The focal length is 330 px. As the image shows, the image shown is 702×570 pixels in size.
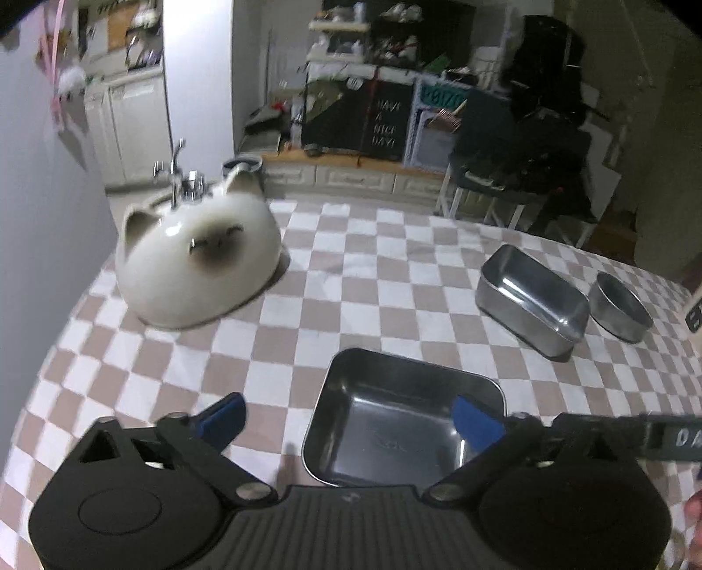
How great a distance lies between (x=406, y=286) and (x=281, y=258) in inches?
5.80

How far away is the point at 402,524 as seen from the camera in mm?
51

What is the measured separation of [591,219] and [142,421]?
6.960ft

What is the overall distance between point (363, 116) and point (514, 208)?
0.996 m

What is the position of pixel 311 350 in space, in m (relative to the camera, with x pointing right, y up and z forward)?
(-0.035, -0.028, 0.292)

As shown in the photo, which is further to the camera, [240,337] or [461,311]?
[461,311]

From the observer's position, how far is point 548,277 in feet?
1.160

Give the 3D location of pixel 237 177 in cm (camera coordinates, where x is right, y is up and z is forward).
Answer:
(-10.5, 13.3, 27.2)

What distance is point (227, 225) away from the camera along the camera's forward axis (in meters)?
0.264

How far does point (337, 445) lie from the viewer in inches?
9.31

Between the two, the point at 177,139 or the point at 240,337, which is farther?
the point at 177,139

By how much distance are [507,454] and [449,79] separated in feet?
6.534

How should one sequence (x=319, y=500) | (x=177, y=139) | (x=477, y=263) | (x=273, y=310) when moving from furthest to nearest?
(x=177, y=139) > (x=477, y=263) > (x=273, y=310) > (x=319, y=500)

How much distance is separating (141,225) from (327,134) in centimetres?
183.1

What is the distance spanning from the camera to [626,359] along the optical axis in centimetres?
32.5

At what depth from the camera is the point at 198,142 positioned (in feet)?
5.405

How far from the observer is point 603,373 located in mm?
307

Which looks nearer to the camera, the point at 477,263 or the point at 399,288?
the point at 399,288

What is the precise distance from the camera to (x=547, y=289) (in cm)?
35.9

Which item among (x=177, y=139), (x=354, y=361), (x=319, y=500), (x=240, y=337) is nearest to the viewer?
(x=319, y=500)

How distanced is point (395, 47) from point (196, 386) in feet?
6.484

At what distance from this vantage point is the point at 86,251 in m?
0.747

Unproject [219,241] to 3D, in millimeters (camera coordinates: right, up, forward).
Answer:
(-112, 67, 261)
